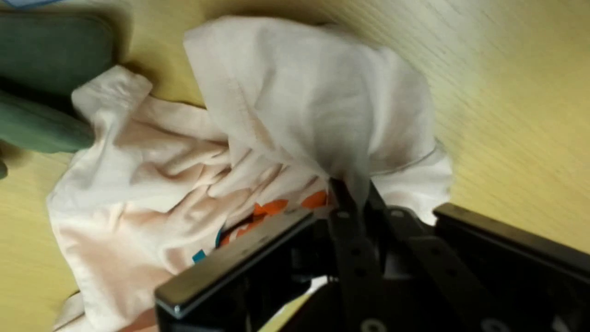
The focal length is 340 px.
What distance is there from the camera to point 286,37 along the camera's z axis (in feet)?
0.544

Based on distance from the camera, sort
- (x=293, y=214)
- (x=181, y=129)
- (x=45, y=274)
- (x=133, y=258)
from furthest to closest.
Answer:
(x=45, y=274) > (x=133, y=258) > (x=181, y=129) > (x=293, y=214)

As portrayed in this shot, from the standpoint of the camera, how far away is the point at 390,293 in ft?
0.276

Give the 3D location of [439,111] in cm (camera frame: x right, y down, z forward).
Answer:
(9.3, -3.6, 22.0)

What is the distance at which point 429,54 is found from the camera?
19.7 centimetres

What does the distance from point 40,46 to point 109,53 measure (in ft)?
0.098

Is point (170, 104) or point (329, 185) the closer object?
point (329, 185)

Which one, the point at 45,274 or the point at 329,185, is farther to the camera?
the point at 45,274

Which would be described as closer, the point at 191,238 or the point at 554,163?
the point at 191,238

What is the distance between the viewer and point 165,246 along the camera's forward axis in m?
0.222

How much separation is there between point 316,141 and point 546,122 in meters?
0.175

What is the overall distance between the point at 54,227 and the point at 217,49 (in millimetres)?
159

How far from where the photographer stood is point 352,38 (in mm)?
174

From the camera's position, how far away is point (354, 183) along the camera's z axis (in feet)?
0.510

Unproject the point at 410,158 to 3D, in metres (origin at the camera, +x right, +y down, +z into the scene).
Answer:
(0.062, -0.005, 0.186)

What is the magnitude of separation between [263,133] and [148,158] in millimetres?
70

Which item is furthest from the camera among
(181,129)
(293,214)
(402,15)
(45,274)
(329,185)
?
(45,274)

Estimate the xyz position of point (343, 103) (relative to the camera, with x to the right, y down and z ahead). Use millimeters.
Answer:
(23, -32, 168)

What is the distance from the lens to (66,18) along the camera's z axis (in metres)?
0.164

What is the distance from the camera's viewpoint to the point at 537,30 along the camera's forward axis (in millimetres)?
195

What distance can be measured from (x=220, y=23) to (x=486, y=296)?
155 millimetres

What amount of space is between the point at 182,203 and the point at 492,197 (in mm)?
237

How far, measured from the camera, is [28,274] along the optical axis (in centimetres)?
26.8
